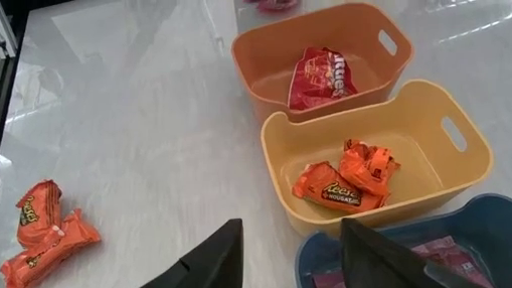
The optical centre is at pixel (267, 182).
Prompt: from the fingertips to the red packet, what's the x, y, z offset in centimetres? axes are x forward, y left, z up.
Response: (21.8, -4.6, 12.5)

